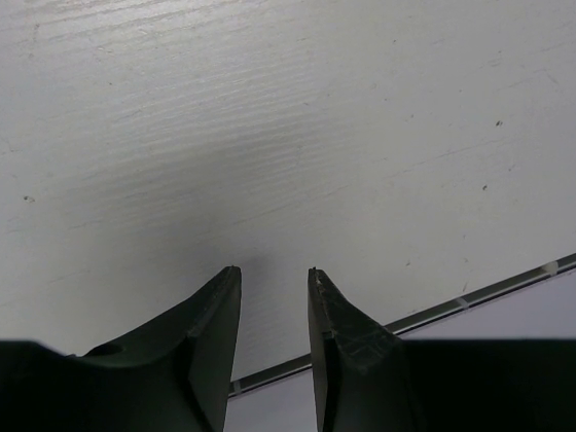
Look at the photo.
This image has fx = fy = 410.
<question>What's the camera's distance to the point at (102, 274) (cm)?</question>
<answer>That's 19.1 cm.</answer>
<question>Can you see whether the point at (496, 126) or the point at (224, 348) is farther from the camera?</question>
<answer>The point at (496, 126) lies farther out.</answer>
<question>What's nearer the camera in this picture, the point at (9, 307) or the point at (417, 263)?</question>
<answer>I'd say the point at (9, 307).</answer>
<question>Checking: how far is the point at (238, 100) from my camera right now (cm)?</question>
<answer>Roughly 18.1 cm from the viewpoint.</answer>
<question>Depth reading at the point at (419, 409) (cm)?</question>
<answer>Roughly 3.0 cm from the viewpoint.</answer>
